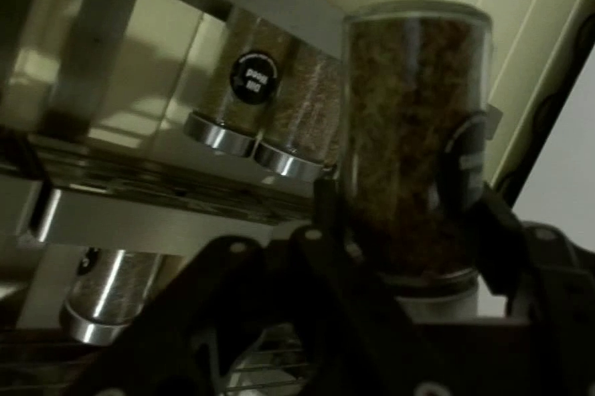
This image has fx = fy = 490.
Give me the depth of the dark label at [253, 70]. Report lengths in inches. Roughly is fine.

Approximately 11 inches.

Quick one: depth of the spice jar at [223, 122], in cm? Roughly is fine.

Approximately 29 centimeters.

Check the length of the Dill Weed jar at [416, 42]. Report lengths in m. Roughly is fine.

Approximately 0.08 meters.

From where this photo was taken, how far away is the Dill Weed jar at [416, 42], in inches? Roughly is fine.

Approximately 5 inches.

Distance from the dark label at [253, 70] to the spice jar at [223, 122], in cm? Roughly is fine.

Approximately 4 centimeters.

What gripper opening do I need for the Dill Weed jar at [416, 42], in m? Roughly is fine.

Approximately 0.04 meters.

